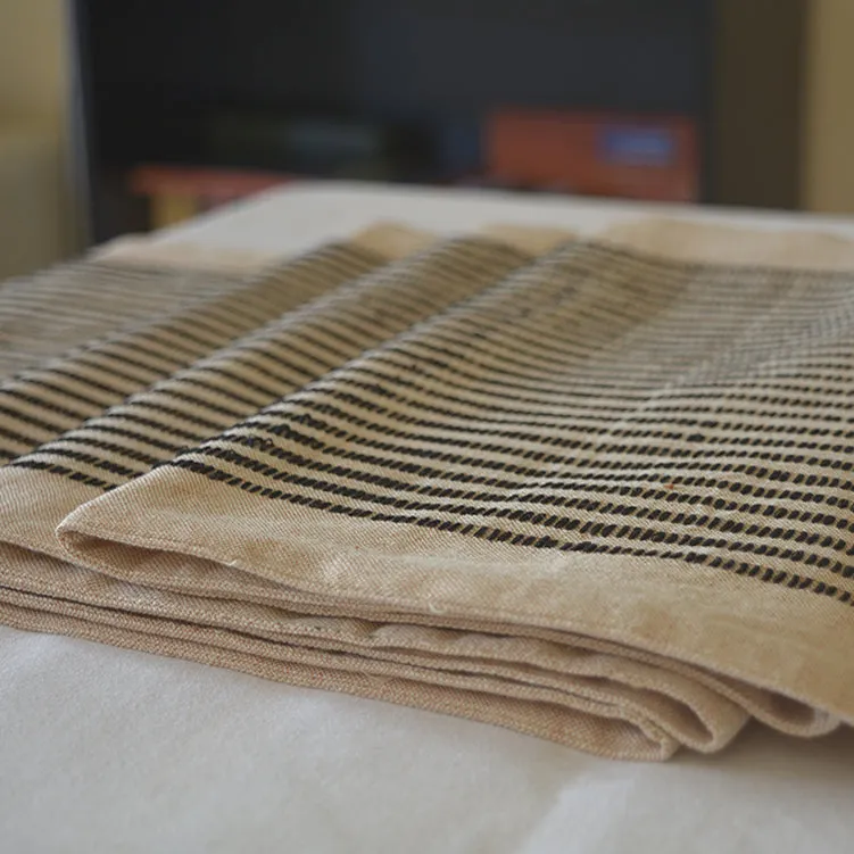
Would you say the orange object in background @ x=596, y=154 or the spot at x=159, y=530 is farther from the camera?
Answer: The orange object in background @ x=596, y=154, it's more distant.
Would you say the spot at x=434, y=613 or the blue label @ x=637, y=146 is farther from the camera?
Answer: The blue label @ x=637, y=146, it's more distant.
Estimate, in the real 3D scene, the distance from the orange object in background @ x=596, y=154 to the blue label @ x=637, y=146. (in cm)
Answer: roughly 6.4 cm
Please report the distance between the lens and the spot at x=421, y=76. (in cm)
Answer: 330.8 cm, roughly.
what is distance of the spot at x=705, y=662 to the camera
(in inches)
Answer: Its depth is about 64.0 in.
